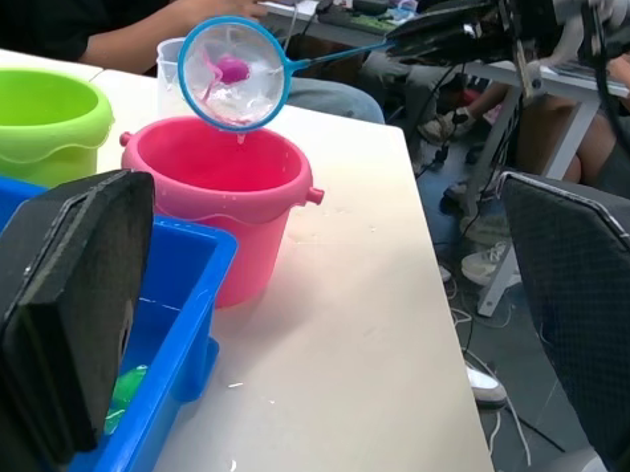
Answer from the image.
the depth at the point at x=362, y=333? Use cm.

I'd say 34 cm.

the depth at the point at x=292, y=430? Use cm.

I'd say 27 cm.

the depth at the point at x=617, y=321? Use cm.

I'd say 7 cm.

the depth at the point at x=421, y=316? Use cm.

I'd say 37 cm.

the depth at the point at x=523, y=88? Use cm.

I'd say 35 cm.

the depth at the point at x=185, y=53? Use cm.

I'd say 31 cm.

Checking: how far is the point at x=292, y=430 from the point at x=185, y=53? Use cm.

22 cm or so.

